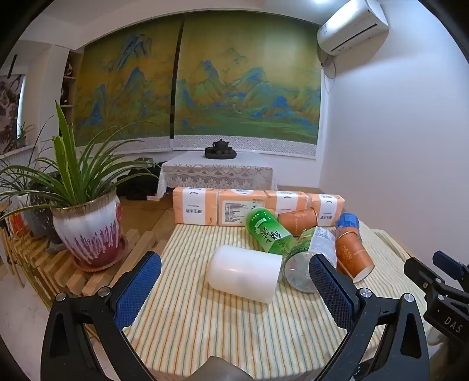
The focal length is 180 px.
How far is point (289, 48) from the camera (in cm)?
131.1
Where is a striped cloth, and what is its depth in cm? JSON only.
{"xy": [186, 322], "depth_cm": 19.7}
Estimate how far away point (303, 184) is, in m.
1.88
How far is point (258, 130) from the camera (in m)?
1.68
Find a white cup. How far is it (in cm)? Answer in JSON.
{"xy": [243, 273], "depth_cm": 21.9}
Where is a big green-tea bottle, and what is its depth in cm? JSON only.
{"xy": [275, 240], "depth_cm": 31.0}
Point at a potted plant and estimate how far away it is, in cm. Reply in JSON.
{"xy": [91, 176], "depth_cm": 25.4}
